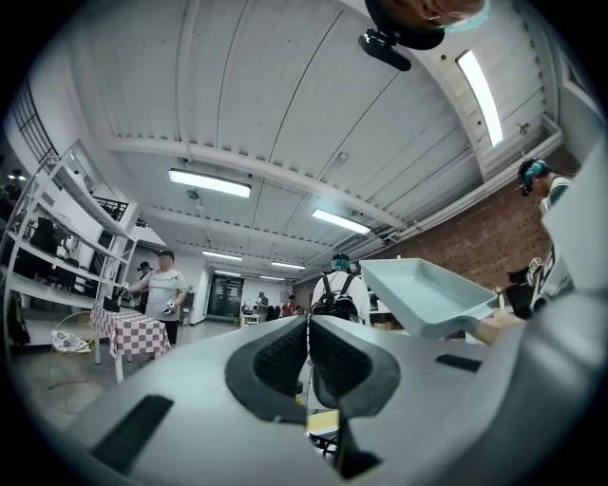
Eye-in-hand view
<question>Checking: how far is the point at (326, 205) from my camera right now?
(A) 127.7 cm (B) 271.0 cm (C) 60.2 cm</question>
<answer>(B)</answer>
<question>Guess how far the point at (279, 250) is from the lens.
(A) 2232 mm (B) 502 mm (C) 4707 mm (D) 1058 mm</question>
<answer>(C)</answer>
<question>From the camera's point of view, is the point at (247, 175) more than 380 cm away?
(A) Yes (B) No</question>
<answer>(B)</answer>
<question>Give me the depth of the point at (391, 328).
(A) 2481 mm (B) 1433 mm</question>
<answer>(A)</answer>
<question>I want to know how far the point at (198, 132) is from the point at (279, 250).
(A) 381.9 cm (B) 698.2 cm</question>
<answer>(A)</answer>
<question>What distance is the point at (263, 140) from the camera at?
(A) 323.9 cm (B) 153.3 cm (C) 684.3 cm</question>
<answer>(B)</answer>
